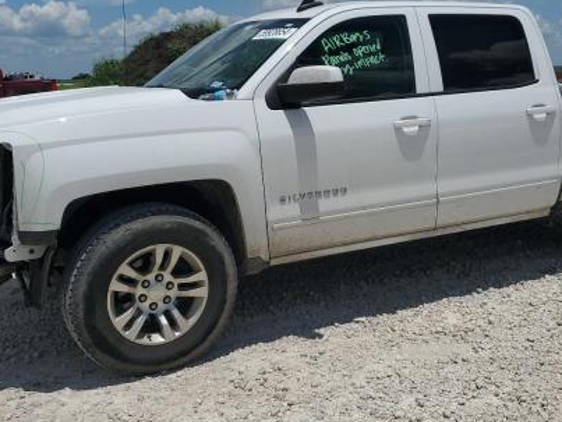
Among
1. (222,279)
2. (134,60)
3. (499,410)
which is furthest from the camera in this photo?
(134,60)

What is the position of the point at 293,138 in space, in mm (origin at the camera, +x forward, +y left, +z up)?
(4344, -74, 421)

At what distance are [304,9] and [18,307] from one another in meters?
2.82

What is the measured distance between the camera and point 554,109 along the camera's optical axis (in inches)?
206

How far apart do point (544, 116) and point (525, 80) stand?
30 cm

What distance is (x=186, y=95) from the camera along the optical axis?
4335 mm

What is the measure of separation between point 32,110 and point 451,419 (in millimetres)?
2650

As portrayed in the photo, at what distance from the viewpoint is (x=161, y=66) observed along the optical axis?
18.6 meters

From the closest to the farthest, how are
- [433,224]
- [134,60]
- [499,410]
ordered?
[499,410]
[433,224]
[134,60]

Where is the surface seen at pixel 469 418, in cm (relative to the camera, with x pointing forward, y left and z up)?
(348, -88, -98)

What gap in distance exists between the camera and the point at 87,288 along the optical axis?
12.7 feet

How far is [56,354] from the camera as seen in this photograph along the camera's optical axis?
450cm

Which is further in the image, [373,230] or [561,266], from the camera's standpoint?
[561,266]

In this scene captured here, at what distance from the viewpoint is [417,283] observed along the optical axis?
5.43 m

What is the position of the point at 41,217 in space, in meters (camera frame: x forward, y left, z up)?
(3.81, 1.19, -0.03)

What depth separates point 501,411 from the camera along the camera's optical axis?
3528 mm

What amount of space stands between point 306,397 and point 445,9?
9.25 feet

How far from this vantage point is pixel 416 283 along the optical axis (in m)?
5.43

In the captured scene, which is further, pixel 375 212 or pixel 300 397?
pixel 375 212

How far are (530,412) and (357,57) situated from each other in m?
2.36

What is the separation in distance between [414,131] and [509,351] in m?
1.47

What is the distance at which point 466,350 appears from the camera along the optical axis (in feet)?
13.9

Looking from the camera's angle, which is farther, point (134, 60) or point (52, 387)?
point (134, 60)
